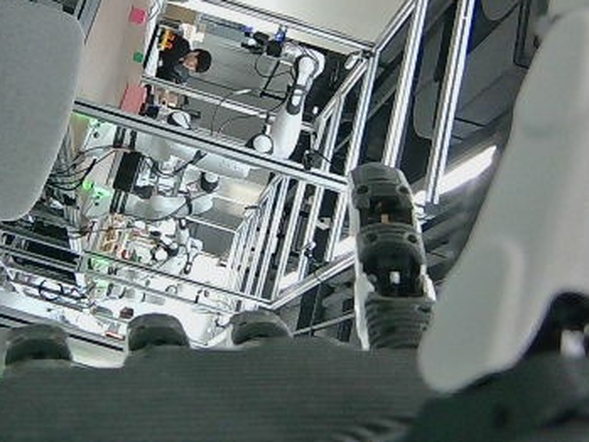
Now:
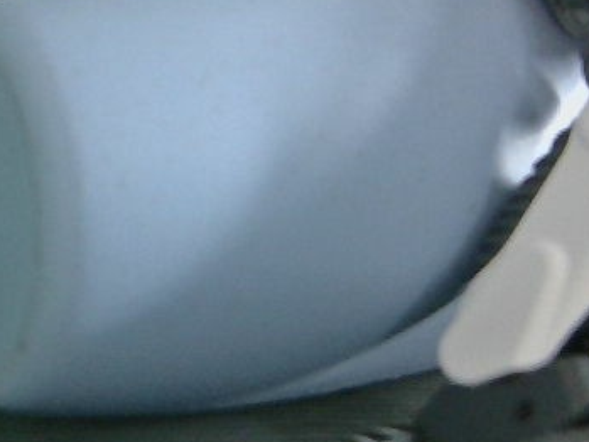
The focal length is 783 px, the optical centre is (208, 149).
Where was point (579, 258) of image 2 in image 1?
moved
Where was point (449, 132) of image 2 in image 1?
out of view
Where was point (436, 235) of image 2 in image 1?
out of view
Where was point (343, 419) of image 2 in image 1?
on the gripper
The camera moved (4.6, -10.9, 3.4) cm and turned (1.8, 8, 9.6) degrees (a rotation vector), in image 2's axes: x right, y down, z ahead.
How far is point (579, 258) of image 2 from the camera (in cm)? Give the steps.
Match in image 1: it moved, so can't triangulate
Depth by eye ≈ 9.9 cm
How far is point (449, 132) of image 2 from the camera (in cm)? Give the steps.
Match in image 1: out of view, so can't triangulate
Depth by eye ≈ 12.2 cm
